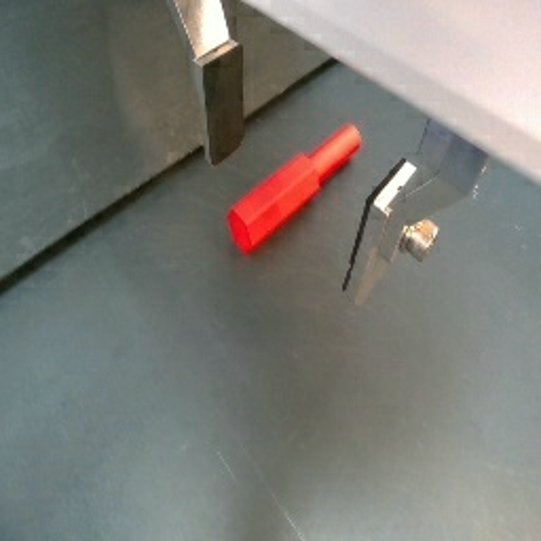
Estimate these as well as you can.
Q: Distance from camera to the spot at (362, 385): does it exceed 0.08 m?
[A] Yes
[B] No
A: A
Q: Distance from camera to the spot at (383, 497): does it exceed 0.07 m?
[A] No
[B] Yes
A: B
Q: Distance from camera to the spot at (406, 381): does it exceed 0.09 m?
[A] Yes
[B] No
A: A
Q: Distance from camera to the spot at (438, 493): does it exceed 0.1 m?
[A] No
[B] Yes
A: B
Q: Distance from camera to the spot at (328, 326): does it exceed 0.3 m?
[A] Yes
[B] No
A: B
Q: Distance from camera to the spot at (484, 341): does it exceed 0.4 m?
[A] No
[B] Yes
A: A
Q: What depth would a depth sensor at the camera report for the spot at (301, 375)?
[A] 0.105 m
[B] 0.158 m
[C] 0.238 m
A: B
